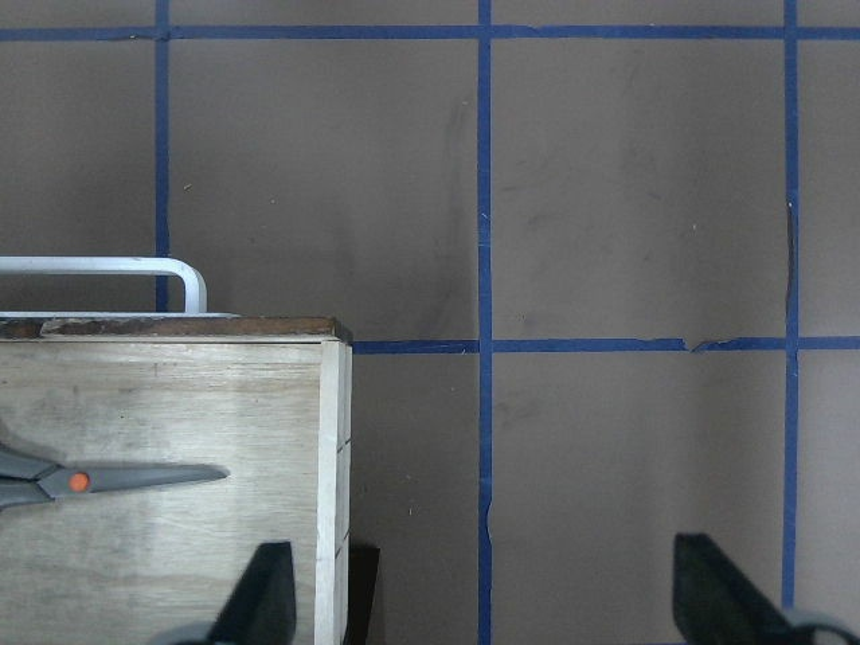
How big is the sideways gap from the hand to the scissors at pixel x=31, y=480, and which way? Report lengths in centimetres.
Left 23.9 centimetres

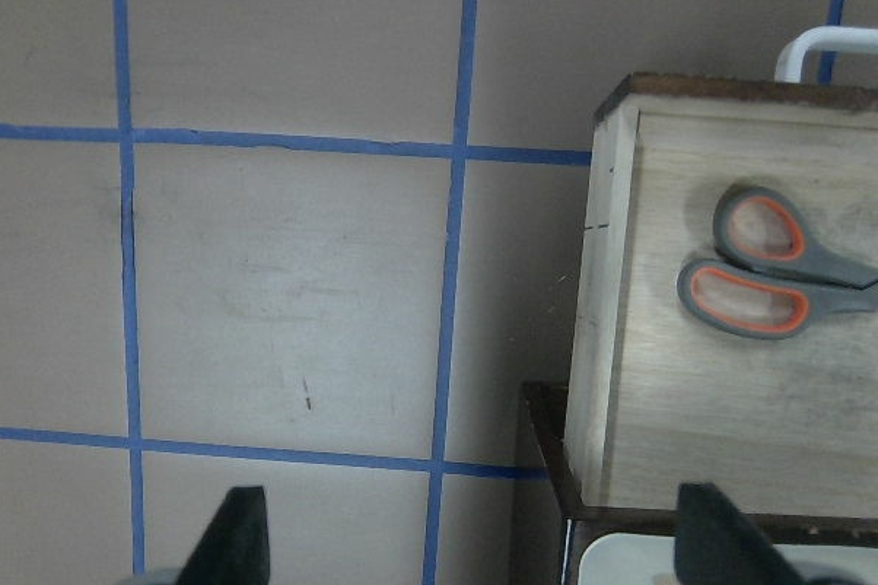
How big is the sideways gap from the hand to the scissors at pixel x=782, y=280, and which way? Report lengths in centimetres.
Right 17.4 centimetres

